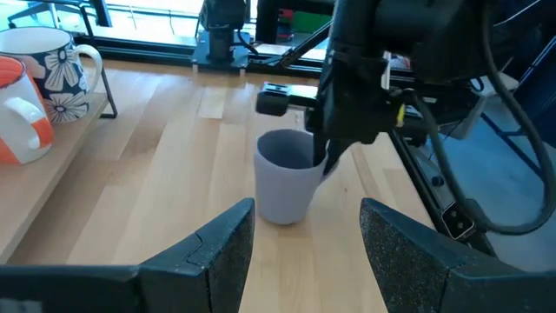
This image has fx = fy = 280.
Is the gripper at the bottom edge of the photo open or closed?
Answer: The gripper at the bottom edge is open.
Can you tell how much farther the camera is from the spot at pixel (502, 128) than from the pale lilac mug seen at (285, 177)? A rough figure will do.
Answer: around 195 cm
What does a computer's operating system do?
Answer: It manages the computer's hardware and lets other programs run.
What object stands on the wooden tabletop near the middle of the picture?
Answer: A pale lilac mug
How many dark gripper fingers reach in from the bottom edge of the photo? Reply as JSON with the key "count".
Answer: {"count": 2}
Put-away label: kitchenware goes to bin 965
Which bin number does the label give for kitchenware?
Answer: Bin 965
